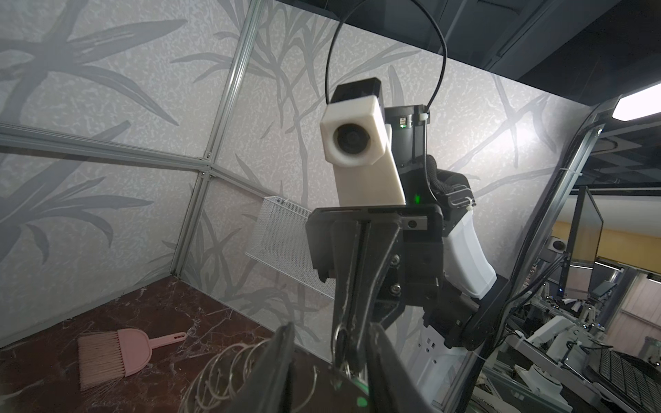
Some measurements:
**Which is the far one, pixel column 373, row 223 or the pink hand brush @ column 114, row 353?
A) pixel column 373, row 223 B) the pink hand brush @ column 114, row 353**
B)

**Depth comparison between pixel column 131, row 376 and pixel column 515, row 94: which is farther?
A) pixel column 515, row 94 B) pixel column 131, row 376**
A)

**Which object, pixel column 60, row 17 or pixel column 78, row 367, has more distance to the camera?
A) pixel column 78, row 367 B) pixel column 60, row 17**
A)

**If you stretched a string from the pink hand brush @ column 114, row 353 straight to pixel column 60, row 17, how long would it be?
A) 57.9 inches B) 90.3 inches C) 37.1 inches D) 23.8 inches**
D)

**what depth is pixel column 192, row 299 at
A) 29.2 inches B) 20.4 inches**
A)

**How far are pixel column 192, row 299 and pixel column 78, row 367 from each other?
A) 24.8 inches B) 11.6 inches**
B)

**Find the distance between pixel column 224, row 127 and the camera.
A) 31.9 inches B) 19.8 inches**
A)

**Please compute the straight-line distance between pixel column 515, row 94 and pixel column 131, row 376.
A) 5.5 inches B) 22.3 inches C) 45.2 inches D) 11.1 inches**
C)

